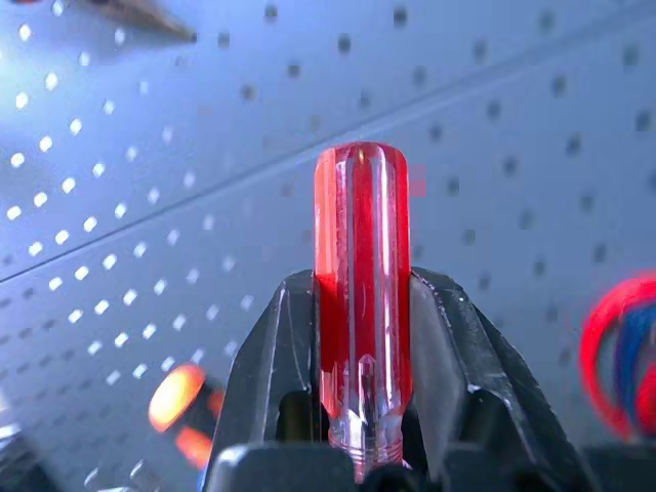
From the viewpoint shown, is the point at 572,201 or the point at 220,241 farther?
the point at 220,241

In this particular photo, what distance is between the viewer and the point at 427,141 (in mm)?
179

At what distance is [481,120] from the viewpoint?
171 millimetres

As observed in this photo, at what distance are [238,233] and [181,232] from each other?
0.109 feet

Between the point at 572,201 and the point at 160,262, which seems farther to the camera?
the point at 160,262

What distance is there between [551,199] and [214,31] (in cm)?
16.7

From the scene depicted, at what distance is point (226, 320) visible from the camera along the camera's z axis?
23.7 centimetres

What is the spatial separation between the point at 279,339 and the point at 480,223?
141 mm

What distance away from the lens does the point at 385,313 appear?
9.6 cm

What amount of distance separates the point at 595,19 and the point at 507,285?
0.113m

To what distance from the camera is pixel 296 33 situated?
0.568ft

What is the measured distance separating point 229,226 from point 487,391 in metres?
0.174

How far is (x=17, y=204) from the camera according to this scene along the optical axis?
0.241 m

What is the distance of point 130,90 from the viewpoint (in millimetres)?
199

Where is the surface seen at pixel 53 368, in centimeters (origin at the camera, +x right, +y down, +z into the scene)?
(-19.7, 8.6, 29.0)

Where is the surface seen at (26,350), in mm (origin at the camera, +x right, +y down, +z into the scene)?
(-216, 73, 288)

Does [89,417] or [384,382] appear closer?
[384,382]

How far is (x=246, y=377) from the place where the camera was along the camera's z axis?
0.220 ft

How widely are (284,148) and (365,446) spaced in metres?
0.140

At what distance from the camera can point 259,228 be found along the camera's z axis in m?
0.212

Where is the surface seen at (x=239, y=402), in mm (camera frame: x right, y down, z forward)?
(-14, 24, 63)

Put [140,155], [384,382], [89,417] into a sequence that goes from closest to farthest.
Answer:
1. [384,382]
2. [140,155]
3. [89,417]

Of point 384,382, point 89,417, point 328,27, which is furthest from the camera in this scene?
point 89,417
